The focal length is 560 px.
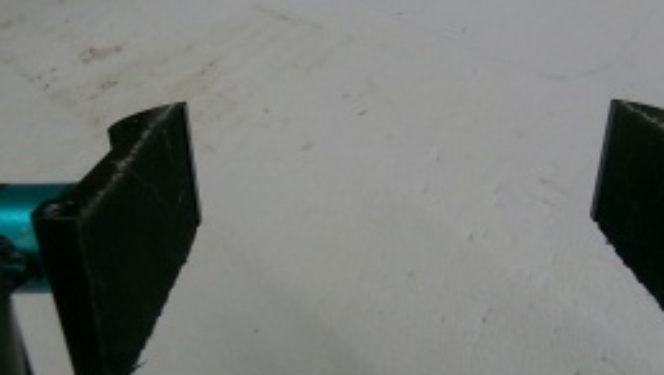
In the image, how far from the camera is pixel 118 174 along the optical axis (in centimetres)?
8.2

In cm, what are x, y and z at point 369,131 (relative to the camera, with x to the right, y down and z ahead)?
(1.7, -2.5, 24.5)

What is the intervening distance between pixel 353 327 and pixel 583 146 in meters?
0.129

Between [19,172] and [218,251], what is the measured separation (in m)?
0.100

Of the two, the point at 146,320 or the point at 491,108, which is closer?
the point at 146,320

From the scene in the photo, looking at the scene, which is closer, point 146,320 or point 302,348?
point 146,320

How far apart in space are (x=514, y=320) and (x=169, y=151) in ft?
0.428

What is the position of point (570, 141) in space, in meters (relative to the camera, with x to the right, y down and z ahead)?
(0.103, -0.020, 0.236)

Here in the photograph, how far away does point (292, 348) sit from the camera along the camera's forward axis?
0.179 m

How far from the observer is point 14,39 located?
0.308m

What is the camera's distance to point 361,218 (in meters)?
0.213

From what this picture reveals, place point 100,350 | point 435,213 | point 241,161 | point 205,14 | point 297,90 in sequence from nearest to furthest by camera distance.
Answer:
point 100,350 → point 435,213 → point 241,161 → point 297,90 → point 205,14

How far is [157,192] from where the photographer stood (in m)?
0.093

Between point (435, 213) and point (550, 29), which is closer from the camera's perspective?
point (435, 213)

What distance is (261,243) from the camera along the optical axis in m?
0.207

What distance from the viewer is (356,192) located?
8.71 inches

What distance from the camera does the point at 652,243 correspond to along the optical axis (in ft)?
0.299

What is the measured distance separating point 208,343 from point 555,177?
14.7 cm

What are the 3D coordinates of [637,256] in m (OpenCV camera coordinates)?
(0.054, 0.012, 0.096)

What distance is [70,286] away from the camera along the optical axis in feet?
0.240

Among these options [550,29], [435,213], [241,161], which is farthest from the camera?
[550,29]

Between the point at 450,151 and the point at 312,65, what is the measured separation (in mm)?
89

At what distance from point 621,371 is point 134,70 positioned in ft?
0.818
